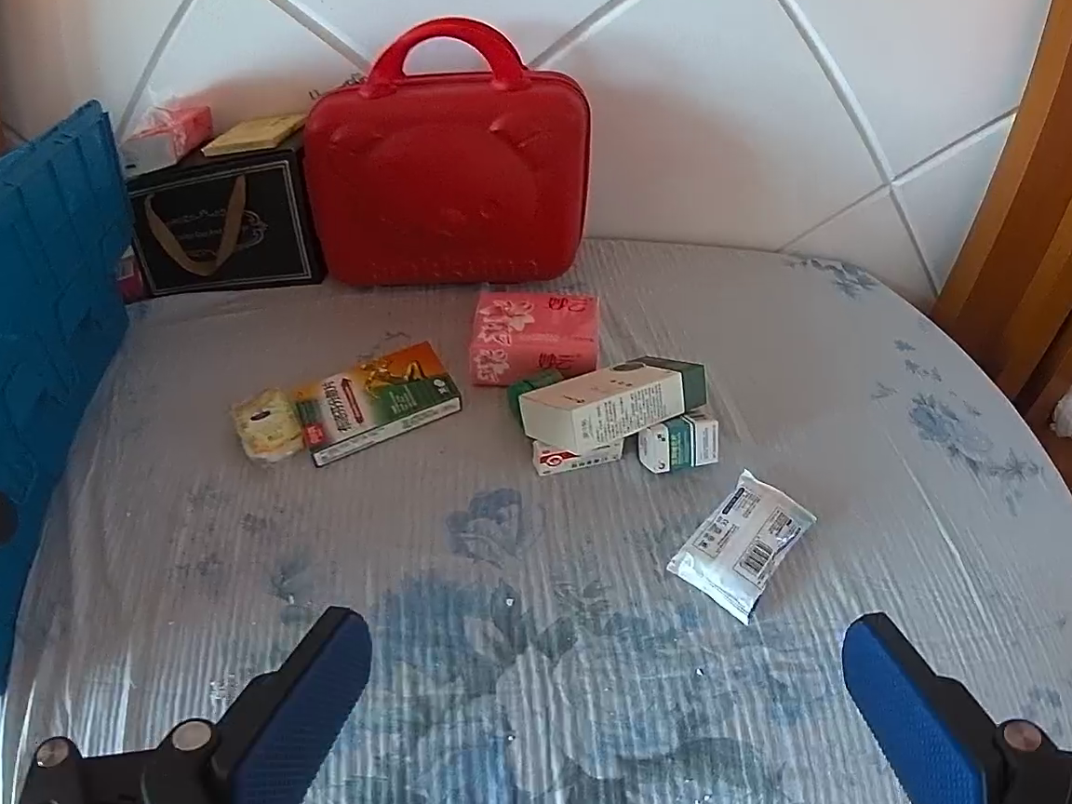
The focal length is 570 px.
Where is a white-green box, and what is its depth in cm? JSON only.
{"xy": [612, 401], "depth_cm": 42.4}
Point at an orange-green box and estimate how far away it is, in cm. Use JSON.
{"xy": [381, 401], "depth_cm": 47.6}
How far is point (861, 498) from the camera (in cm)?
48.0
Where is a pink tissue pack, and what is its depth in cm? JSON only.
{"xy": [534, 338], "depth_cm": 49.9}
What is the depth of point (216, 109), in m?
0.511
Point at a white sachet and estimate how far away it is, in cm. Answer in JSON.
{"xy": [741, 544], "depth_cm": 41.6}
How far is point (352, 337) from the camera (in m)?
0.558
